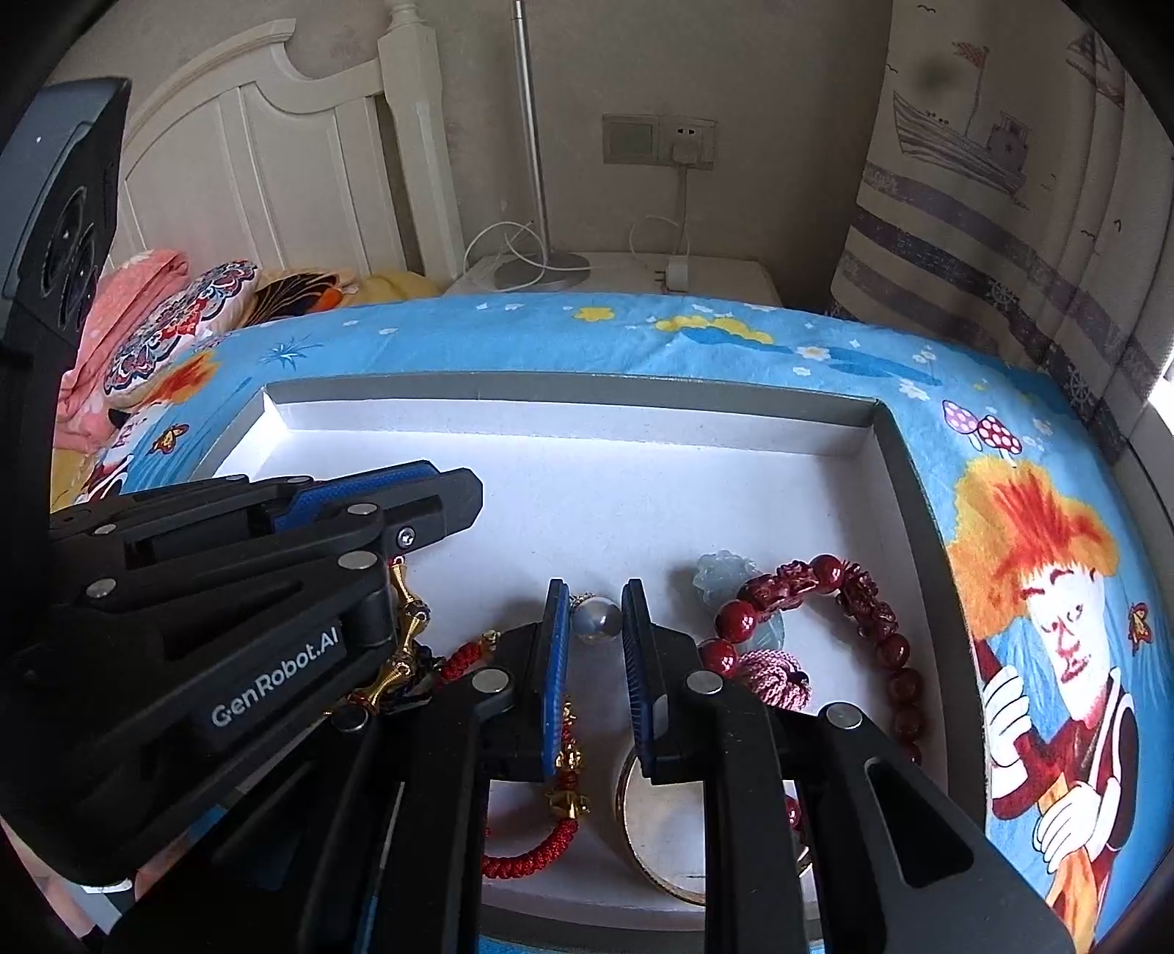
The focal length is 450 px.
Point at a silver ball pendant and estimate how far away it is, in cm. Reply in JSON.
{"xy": [596, 621], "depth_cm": 11.9}
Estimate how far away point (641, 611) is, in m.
0.102
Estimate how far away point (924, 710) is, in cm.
9.4
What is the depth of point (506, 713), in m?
0.072
